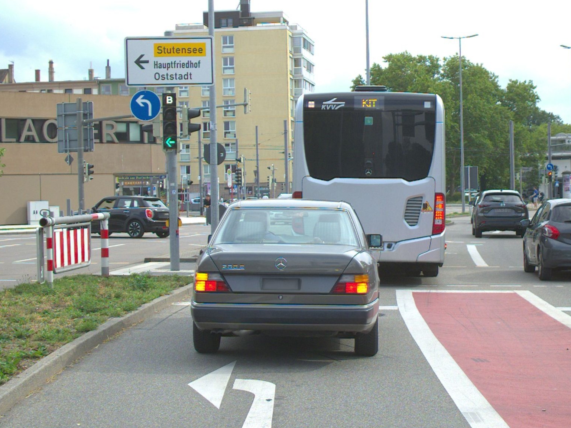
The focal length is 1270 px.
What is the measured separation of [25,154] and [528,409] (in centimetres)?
6559

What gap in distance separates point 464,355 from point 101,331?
3558mm

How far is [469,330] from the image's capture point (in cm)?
1431

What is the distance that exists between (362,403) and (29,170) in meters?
65.1

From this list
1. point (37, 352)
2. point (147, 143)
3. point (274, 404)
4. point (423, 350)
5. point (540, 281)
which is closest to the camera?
point (274, 404)

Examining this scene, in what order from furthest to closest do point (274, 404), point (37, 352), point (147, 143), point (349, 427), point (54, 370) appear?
point (147, 143) > point (37, 352) > point (54, 370) > point (274, 404) > point (349, 427)

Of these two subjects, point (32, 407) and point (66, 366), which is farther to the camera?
point (66, 366)

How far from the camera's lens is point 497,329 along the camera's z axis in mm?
14270

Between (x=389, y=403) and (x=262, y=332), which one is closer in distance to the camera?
(x=389, y=403)

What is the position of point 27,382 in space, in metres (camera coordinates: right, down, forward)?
(-1.88, 1.22, 9.33)

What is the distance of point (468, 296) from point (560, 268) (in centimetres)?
354

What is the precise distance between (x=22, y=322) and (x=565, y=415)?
258 inches

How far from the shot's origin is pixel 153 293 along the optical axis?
17.5 meters

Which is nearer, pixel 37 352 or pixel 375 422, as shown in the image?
pixel 375 422

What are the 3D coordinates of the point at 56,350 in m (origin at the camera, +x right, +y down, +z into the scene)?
(-2.00, 1.18, 11.13)

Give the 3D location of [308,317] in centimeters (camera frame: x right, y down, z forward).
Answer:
(18, 84, 1044)

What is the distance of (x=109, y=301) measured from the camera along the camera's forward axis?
616 inches

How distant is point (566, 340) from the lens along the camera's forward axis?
13.2 metres

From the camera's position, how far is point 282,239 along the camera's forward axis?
12.6 metres

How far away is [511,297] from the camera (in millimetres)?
18866

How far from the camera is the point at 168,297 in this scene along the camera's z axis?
54.5ft

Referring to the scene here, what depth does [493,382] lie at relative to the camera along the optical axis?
10.3 m

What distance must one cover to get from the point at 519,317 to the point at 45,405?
8135mm
